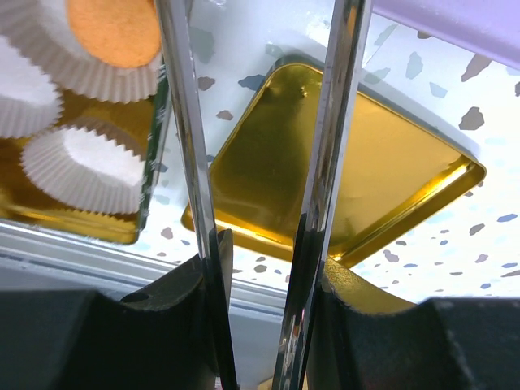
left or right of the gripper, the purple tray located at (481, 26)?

right

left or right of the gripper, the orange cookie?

left

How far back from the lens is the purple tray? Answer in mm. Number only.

158

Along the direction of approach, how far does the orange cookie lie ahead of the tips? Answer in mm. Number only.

76

